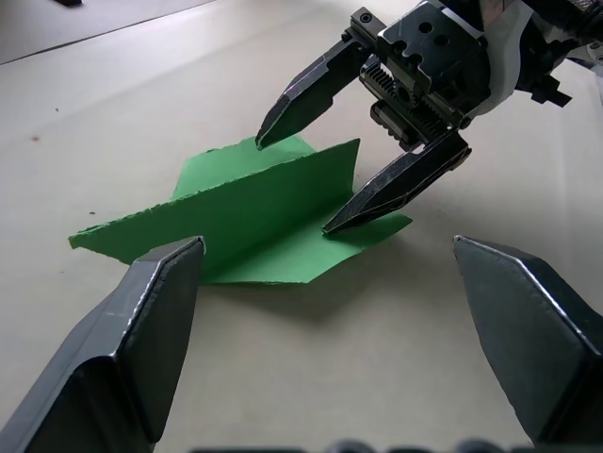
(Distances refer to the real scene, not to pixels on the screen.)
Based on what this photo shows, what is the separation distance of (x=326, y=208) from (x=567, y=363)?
14.3cm

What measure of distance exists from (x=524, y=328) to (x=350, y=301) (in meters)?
0.108

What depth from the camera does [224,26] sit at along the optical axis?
32.1 centimetres

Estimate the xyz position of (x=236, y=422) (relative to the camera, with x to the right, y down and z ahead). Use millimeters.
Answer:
(-23, 71, 133)

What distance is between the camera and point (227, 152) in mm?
221

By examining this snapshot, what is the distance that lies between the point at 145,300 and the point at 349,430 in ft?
0.357

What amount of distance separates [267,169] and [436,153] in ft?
0.253

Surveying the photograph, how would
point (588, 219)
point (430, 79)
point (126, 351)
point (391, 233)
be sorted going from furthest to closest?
point (588, 219) → point (391, 233) → point (430, 79) → point (126, 351)

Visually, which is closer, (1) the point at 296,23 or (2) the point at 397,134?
(2) the point at 397,134

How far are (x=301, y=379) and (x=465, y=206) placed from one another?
15.8cm

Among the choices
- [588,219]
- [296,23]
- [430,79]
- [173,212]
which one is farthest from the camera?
[296,23]

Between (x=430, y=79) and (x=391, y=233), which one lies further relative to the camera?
(x=391, y=233)

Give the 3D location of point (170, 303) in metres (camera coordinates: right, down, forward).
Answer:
(-0.026, 0.016, 0.073)

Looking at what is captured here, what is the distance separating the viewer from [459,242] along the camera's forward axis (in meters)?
0.101

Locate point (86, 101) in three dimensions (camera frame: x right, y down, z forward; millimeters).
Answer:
(-130, -75, 222)

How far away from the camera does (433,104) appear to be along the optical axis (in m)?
0.170

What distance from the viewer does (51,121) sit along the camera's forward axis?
20.6cm

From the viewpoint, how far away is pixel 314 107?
0.204m

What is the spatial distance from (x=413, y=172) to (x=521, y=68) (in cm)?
7.8

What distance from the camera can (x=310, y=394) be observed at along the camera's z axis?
0.145m

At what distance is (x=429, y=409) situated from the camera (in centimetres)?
15.4

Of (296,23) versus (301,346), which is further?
(296,23)

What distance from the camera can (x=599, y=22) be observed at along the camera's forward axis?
145 mm
